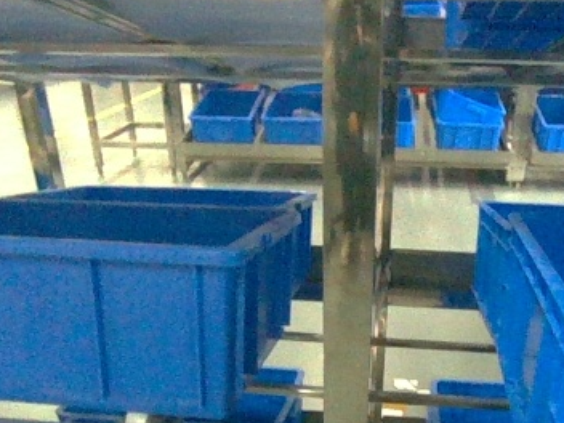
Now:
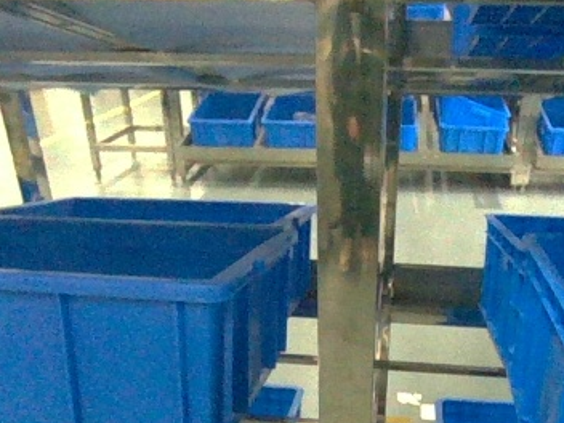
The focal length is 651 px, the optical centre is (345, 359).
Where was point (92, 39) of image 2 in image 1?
[119, 31]
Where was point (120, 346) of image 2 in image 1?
[144, 307]
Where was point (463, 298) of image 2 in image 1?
[457, 283]
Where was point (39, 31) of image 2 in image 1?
[74, 23]
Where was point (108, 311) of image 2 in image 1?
[133, 275]
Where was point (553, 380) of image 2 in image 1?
[532, 337]
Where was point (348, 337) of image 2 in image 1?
[349, 290]
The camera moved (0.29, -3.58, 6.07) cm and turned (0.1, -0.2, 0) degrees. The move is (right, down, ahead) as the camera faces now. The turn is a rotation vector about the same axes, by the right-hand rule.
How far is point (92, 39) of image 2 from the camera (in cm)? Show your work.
In image 1: (119, 31)
Lens distortion: small
Without the rotation = (119, 31) rotated by (-0.1, 0.2, 0) degrees = (122, 33)
Disparity in x = 122 - 92 = 30 px
Pixels from centre = 122 - 345 = -223 px
Depth = (focal length · move right - pixels from centre · move ahead) / disparity = (651 · 0.29 - (-223) · 6.07) / 30 = (188.79 - (-1353.61)) / 30 = 1542.4 / 30 = 51.4 cm
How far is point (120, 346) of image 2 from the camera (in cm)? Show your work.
In image 1: (144, 307)
Lens distortion: small
Without the rotation = (144, 307) rotated by (-0.1, 0.2, 0) degrees = (147, 308)
Disparity in y = 308 - 346 = -38 px
Pixels from centre = 308 - 359 = -51 px
Depth = (focal length · move down - pixels from centre · move ahead) / disparity = (651 · (-3.58) - (-51) · 6.07) / (-38) = (-2330.58 - (-309.57)) / (-38) = -2021.01 / (-38) = 53.2 cm
